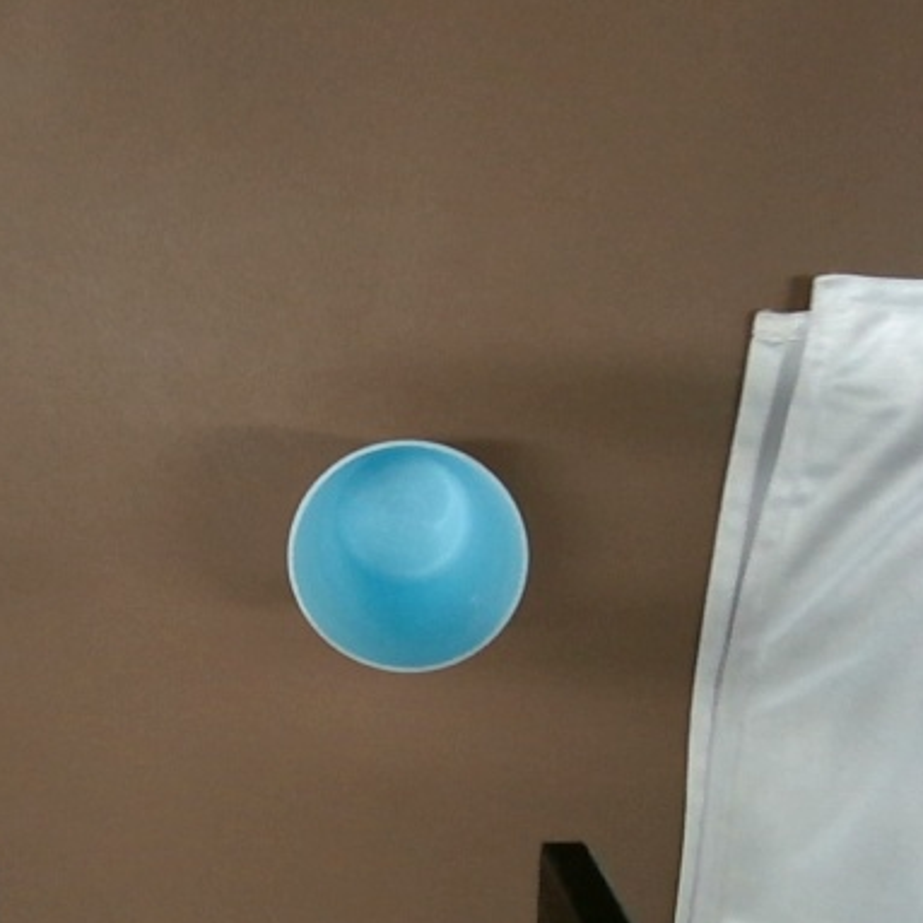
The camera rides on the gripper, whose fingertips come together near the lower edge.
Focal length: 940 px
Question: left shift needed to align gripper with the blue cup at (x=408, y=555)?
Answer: no

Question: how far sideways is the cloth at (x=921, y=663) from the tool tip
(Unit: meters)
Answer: 0.251 meters right

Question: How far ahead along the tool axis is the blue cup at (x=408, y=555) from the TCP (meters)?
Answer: 0.223 meters

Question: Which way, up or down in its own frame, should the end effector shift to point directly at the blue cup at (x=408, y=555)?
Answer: up

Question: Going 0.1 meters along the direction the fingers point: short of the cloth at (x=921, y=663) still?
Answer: yes

